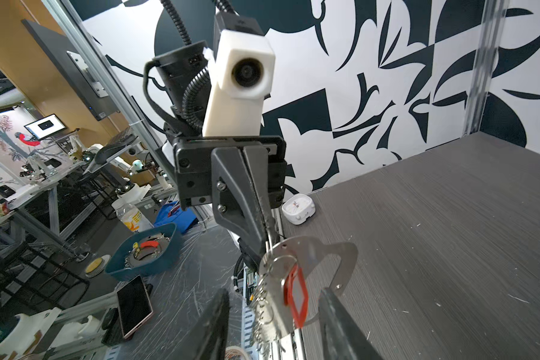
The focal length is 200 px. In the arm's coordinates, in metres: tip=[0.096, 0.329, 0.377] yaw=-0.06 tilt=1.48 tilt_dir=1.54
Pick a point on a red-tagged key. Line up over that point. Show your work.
Red-tagged key: at (295, 285)
Going straight down, the gripper lands at: (294, 335)
Gap right in the image ≈ 0.007 m
Gap up in the image ≈ 0.016 m
Image right, in the arm's axes = (cos(yaw), sin(yaw)) = (cos(-0.06), sin(-0.06)) = (0.998, -0.060)
Image up, in the arm's axes = (-sin(yaw), cos(yaw)) = (0.060, 0.998)
Move = gap right · image right + gap up · image up = 0.007 · (0.998, -0.060) + 0.016 · (0.060, 0.998) = (0.008, 0.016) m
Goal = tip + move = (0.096, 0.329) + (0.008, 0.016) = (0.104, 0.345) m
Distance to move = √(0.008² + 0.016²) = 0.018 m
Lined up before the move (within 0.02 m)? 0.018 < 0.02, so yes
